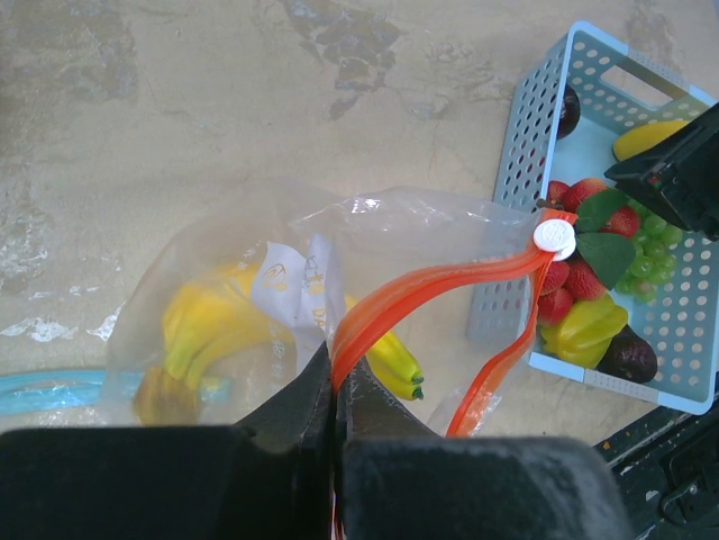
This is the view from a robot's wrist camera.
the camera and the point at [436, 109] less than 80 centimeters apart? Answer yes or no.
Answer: Yes
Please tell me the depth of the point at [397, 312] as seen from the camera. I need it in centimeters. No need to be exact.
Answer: 13
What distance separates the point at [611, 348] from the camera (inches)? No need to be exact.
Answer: 16
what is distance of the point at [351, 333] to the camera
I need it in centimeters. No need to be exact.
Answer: 13
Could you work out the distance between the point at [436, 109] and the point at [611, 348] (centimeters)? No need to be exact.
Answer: 28
